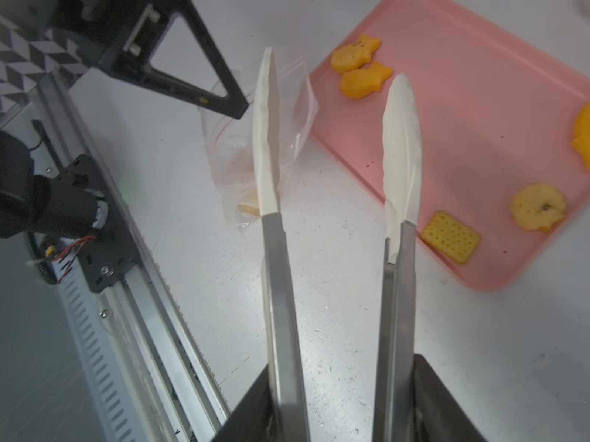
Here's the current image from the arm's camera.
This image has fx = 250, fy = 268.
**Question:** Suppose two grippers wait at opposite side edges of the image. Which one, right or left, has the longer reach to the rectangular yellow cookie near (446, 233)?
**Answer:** left

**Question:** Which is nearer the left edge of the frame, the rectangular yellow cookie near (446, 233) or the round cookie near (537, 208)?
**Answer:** the rectangular yellow cookie

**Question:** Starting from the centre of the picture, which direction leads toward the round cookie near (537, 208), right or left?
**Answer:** right

